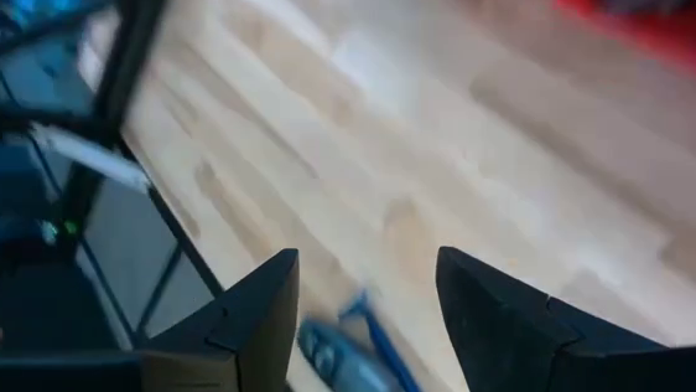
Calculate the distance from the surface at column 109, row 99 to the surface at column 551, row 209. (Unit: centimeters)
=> 58.9 centimeters
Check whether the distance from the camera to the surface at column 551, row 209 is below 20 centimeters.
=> No
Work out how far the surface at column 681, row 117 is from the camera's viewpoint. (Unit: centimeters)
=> 23.2 centimeters
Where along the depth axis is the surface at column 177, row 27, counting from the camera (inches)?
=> 19.9 inches
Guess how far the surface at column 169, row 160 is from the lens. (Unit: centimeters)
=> 52.2 centimeters
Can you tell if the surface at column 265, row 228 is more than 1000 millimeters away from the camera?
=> No
